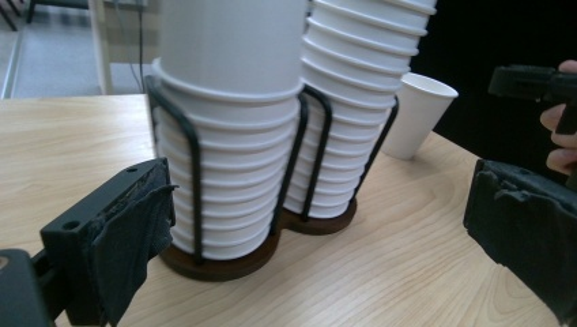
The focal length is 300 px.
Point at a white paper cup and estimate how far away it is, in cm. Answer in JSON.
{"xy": [427, 96], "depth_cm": 37.7}
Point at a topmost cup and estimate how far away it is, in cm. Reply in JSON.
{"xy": [232, 51], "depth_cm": 13.8}
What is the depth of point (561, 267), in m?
0.07
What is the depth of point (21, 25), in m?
2.54
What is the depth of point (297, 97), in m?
0.20
